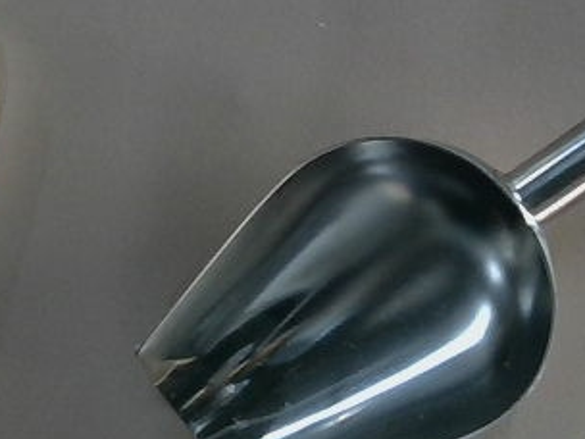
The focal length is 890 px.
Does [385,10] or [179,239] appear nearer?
[385,10]

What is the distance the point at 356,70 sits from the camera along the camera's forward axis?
1.010 ft

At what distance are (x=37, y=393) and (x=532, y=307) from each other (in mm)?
189

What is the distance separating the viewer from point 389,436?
288mm

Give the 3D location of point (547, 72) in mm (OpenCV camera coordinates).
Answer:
(86, -49, 294)

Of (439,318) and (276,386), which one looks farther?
(276,386)

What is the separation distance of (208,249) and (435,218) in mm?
91

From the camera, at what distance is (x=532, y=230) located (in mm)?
250

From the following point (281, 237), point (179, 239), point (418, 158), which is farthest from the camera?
point (179, 239)

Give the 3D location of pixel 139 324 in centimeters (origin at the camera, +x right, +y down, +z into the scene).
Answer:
(-5.6, 3.9, 33.2)

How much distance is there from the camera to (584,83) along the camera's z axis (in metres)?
0.291

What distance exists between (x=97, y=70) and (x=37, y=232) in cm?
6.4

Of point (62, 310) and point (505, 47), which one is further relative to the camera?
point (62, 310)

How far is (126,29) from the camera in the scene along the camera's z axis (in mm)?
325

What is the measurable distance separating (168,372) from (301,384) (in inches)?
1.95

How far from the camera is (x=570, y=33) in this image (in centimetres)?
29.1

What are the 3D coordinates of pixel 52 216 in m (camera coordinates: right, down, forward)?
(-0.088, -0.001, 0.336)

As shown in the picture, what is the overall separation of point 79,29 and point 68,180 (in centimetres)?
5.5

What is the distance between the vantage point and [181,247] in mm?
326

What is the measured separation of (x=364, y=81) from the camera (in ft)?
1.008

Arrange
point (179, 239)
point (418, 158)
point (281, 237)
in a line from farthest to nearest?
point (179, 239)
point (281, 237)
point (418, 158)

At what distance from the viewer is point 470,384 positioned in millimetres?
276
